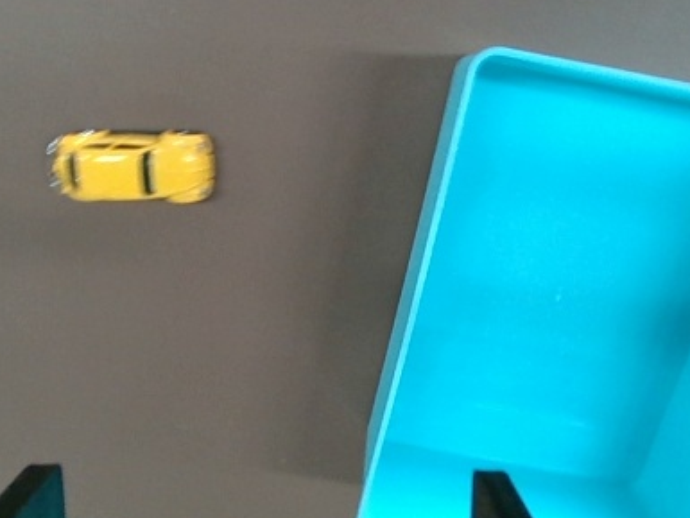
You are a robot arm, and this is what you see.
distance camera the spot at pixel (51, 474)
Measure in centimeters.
14.2
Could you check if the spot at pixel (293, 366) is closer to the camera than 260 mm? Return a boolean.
False
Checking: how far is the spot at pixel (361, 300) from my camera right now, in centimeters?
51.5
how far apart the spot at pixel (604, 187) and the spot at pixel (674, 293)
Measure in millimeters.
98
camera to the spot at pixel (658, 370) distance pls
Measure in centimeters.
53.1
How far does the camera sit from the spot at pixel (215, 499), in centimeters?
57.5
